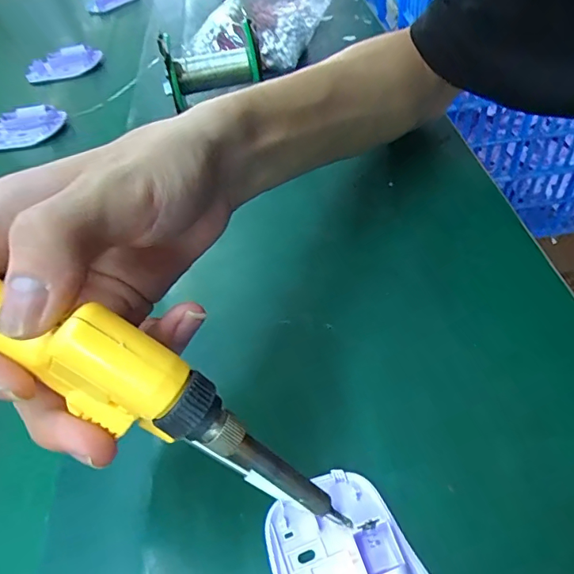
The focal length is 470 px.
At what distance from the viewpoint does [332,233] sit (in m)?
0.343

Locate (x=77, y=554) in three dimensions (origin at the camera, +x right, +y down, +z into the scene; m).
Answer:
(-0.092, 0.117, 0.205)

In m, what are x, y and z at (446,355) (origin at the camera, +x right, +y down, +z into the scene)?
(0.095, 0.041, 0.278)

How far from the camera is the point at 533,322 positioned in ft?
0.911

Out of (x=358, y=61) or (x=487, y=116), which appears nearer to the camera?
(x=358, y=61)

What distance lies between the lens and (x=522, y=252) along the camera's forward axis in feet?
1.000

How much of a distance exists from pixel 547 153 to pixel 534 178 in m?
0.038

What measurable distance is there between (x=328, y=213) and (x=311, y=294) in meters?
0.075

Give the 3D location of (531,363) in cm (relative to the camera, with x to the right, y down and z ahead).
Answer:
(13.8, 4.3, 26.3)

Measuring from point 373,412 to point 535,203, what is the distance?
0.580m

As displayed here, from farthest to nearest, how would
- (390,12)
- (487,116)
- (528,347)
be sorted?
(390,12), (487,116), (528,347)

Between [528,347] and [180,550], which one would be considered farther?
[528,347]

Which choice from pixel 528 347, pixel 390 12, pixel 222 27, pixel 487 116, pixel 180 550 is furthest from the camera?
pixel 390 12

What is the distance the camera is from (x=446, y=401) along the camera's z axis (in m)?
0.258

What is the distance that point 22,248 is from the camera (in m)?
0.125

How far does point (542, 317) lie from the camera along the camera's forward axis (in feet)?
0.912

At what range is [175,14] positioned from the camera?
2.197ft

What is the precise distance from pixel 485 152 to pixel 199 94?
1.317 feet

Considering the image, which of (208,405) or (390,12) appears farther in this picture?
(390,12)

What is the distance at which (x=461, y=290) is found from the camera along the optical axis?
30.4cm

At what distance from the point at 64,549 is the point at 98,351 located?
133 mm

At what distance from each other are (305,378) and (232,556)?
10.0cm

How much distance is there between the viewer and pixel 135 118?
19.52 inches
